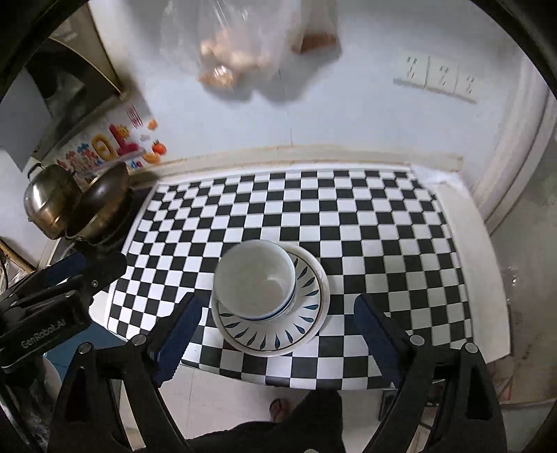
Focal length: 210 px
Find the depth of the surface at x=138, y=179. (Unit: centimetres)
71.3 centimetres
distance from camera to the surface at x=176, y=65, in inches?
14.1 inches
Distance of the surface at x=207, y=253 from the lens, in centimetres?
46.8 centimetres
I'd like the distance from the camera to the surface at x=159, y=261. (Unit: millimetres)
480 millimetres
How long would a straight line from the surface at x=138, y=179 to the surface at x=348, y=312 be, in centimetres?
86.0 centimetres
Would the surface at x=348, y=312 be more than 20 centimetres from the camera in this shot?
yes
